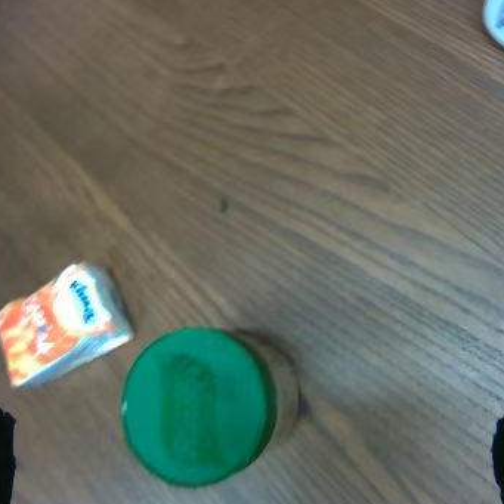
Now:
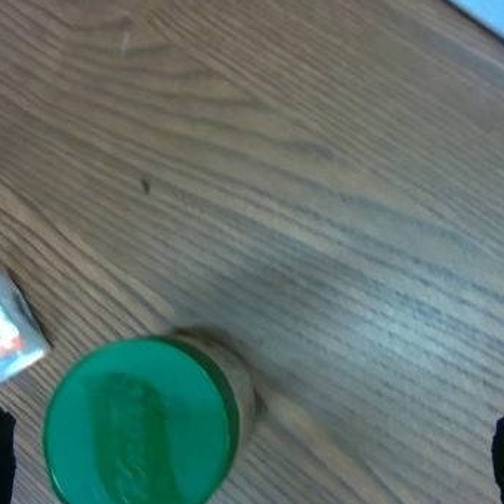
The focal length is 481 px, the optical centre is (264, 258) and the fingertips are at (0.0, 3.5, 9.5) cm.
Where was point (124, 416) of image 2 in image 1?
[185, 389]
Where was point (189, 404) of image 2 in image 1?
[236, 385]
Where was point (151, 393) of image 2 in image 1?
[207, 373]
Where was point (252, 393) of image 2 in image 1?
[296, 392]
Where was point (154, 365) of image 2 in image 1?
[212, 350]
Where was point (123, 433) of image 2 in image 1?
[182, 403]
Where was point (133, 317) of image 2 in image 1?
[203, 315]
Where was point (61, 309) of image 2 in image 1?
[146, 304]
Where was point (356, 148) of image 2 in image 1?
[411, 183]
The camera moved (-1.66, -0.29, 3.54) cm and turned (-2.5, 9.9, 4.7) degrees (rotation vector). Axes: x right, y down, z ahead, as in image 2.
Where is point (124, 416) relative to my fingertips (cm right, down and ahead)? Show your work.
In image 1: (185, 389)
Lens distortion: small
Corrected for the turn = (185, 389) rotated by (2.5, -9.9, -4.7) degrees = (109, 381)
Disparity in y = 381 - 416 = -35 px
Pixels from centre = 381 - 258 = 123 px
Depth = (focal length · move down - pixels from centre · move ahead) / disparity = (481 · (-0.29) - 123 · 3.54) / (-35) = (-139.49 - 435.42) / (-35) = -574.91 / (-35) = 16.4 cm
Right of the camera = (x - centre x) · depth / focal length = (124 - 264) · 16.4 / 481 = -4.8 cm
Down from the camera = (y - centre y) · depth / focal length = (416 - 258) · 16.4 / 481 = 5.4 cm
From the fingertips = (right, down, depth) - fingertips = (-4.8, 5.4, 16.4) - (0.0, 3.5, 9.5) = (-4.8, 1.9, 6.9) cm
If I closed now, would that point be between the fingertips? no
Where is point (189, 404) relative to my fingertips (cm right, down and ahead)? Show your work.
In image 1: (236, 385)
Lens distortion: small
Corrected for the turn = (236, 385) rotated by (2.5, -9.9, -4.7) degrees = (162, 371)
Disparity in y = 371 - 404 = -33 px
Pixels from centre = 371 - 258 = 113 px
Depth = (focal length · move down - pixels from centre · move ahead) / disparity = (481 · (-0.29) - 113 · 3.54) / (-33) = (-139.49 - 400.02) / (-33) = -539.51 / (-33) = 16.3 cm
Right of the camera = (x - centre x) · depth / focal length = (189 - 264) · 16.3 / 481 = -2.5 cm
Down from the camera = (y - centre y) · depth / focal length = (404 - 258) · 16.3 / 481 = 4.9 cm
From the fingertips = (right, down, depth) - fingertips = (-2.5, 4.9, 16.3) - (0.0, 3.5, 9.5) = (-2.5, 1.4, 6.8) cm
If I closed now, would that point be between the fingertips? no
